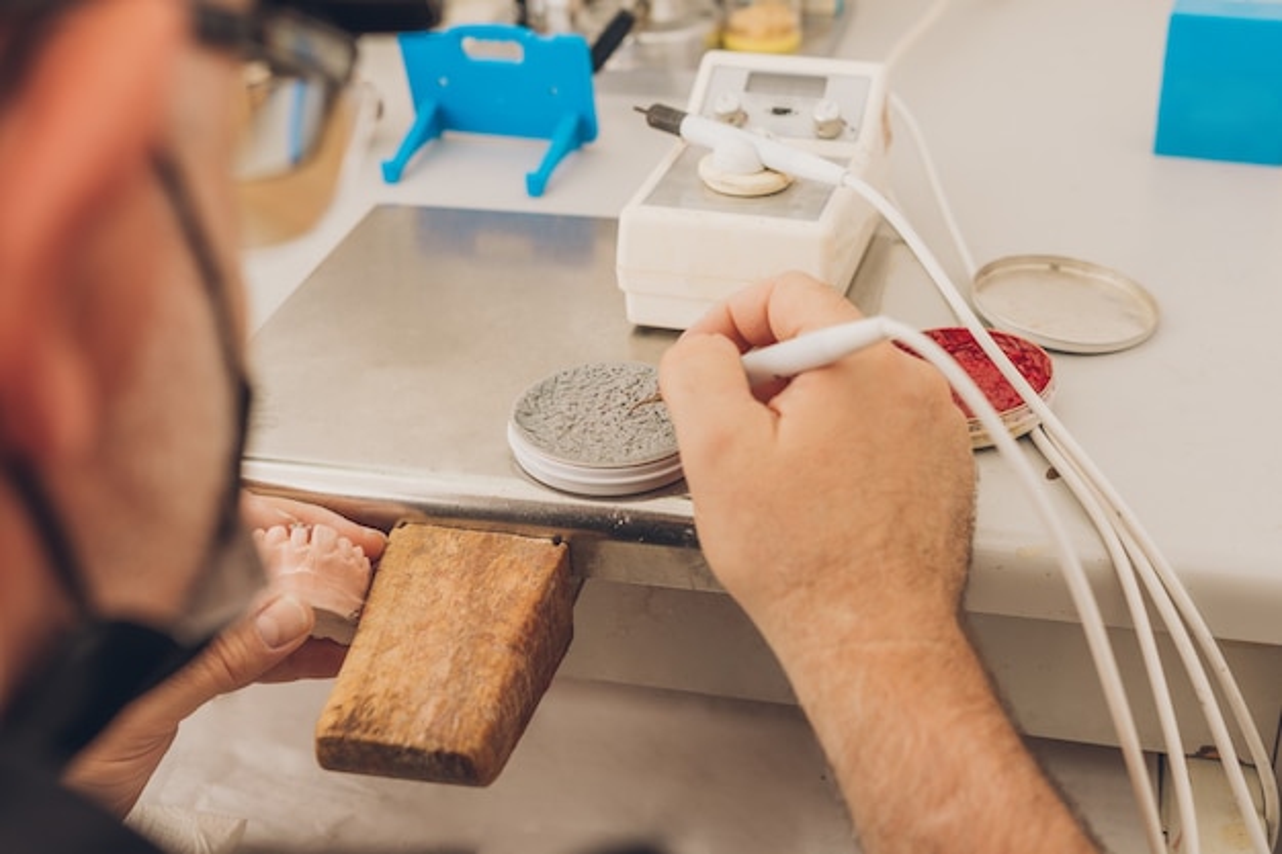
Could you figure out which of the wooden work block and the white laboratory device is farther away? white laboratory device
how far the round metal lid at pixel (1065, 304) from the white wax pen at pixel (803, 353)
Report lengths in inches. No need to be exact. 10
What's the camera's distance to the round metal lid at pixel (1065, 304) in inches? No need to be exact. 42
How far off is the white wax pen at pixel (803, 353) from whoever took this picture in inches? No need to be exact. 35
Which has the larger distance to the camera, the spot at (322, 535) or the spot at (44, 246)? spot at (322, 535)
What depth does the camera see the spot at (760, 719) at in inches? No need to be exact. 41
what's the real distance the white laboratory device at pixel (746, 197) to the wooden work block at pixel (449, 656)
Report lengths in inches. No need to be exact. 11
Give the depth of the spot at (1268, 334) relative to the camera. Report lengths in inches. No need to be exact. 40
